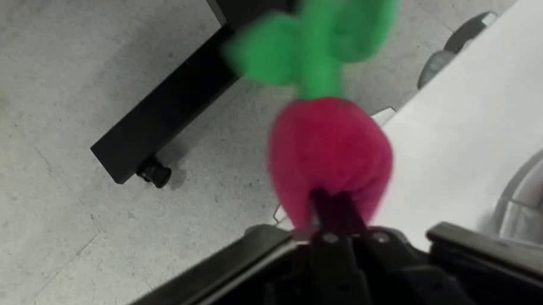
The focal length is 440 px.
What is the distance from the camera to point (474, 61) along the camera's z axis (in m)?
0.221

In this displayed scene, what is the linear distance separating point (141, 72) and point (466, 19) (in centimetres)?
51.0

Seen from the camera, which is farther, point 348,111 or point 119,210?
point 119,210

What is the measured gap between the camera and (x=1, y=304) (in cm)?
69.9

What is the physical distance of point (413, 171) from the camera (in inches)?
8.59

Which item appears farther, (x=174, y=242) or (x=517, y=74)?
(x=174, y=242)

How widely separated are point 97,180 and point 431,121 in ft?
2.009

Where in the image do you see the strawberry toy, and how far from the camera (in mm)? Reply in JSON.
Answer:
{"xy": [328, 145], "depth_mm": 165}

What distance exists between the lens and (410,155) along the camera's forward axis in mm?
220

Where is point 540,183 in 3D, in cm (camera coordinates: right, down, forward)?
(11.9, 1.4, 19.8)

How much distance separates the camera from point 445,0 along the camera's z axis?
679 mm

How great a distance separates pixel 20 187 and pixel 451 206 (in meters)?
0.726

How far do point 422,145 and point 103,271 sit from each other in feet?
1.995

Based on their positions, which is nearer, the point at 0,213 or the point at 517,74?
the point at 517,74

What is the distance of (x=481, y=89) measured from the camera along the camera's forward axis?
21.9 centimetres

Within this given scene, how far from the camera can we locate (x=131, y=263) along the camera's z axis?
680mm

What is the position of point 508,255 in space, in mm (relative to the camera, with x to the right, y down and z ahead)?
(64, 28, 119)

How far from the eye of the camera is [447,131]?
8.60 inches
